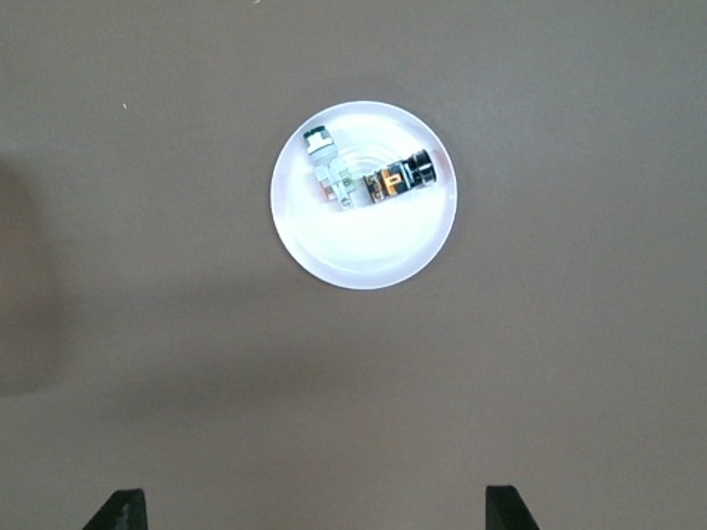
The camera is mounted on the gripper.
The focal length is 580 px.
I want to know how far the spot at (x=129, y=431) is from the camera. (in cm)
62.1 cm
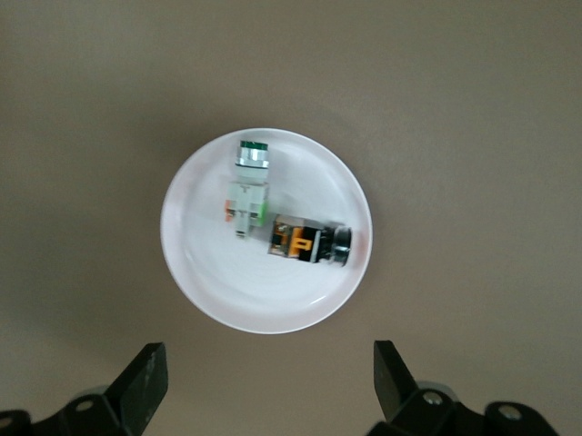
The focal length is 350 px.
I want to know how far the spot at (x=326, y=183) is from the camera. (in cm)
30.6 cm
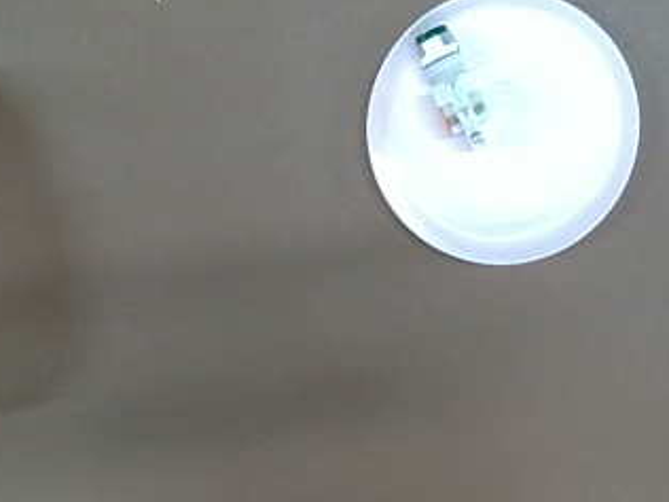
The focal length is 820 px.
I want to know how far the spot at (x=7, y=119) is from the camera. (in cm)
62.6 cm
